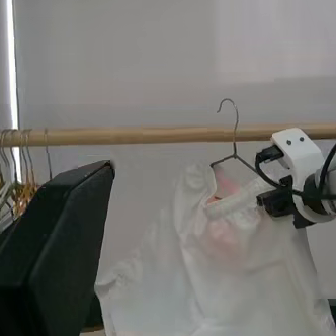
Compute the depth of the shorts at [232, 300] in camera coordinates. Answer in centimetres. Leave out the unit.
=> 60.8
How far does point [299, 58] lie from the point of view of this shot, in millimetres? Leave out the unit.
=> 975
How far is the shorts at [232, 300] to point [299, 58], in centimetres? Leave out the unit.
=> 64.8
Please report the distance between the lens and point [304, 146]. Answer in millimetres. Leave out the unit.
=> 439
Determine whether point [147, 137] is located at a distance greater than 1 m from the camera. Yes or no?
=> no
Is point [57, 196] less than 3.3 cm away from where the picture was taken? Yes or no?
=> no
